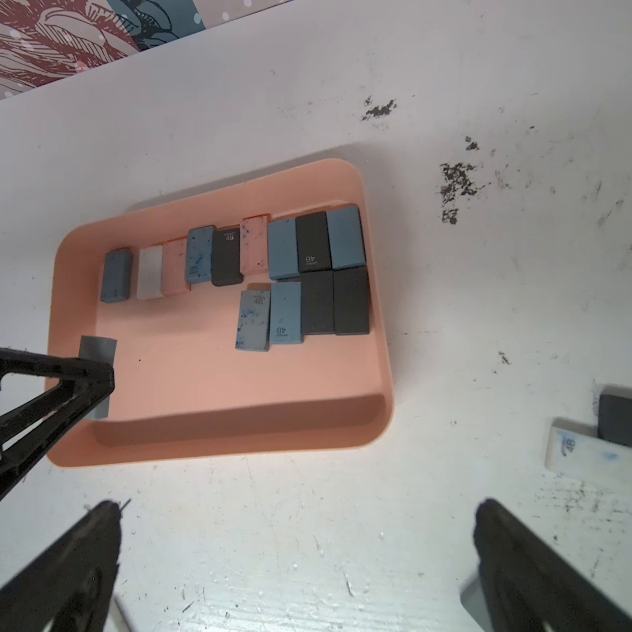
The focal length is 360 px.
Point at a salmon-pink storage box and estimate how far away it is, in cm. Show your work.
Location: (203, 399)
Edges: (49, 323), (379, 300)
Size in the image = √((379 − 49)² + (323 − 300)²) = 331 px
Real size ≈ 27.2 cm
Depth = focal length × real size ÷ size in the image = 360 × 27.2 ÷ 331 = 29.6 cm
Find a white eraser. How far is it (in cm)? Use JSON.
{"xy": [582, 457], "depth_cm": 20.9}
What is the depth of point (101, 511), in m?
0.088
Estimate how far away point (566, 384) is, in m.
0.227
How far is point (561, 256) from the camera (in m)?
0.242
